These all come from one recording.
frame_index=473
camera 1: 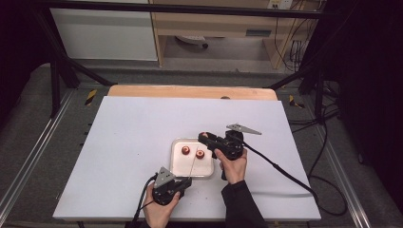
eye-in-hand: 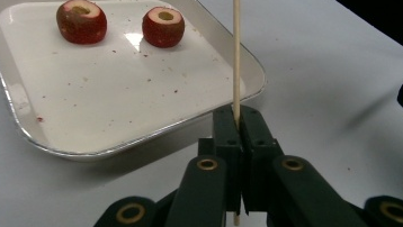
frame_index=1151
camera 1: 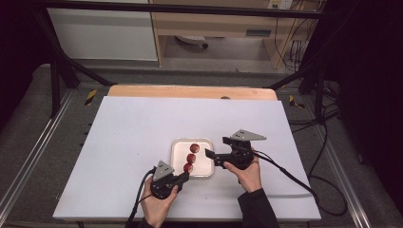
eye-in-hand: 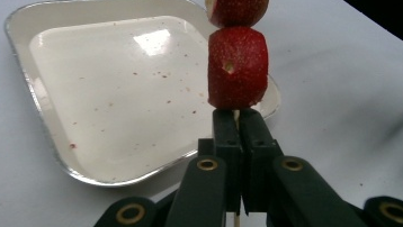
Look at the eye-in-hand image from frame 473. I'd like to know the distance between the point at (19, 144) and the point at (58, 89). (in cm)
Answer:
That's roughly 4 cm.
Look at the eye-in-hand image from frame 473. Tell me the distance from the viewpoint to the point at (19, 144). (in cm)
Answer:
Looks like 11 cm.
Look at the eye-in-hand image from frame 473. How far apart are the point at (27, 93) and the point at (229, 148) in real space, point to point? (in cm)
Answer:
Around 11 cm.
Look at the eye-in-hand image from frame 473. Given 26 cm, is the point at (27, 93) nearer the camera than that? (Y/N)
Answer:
Y
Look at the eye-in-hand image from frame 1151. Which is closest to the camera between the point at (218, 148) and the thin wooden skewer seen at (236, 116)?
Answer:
Pretty sure it's the point at (218, 148).
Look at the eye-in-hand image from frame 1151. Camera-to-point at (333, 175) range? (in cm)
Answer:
It's 17 cm away.
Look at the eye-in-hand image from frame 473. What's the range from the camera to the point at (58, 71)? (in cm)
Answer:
Maybe 14 cm.
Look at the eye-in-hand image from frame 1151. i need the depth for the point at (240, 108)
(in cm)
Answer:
The camera is 10 cm from the point at (240, 108).
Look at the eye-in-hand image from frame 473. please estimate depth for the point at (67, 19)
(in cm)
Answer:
Roughly 15 cm from the viewpoint.
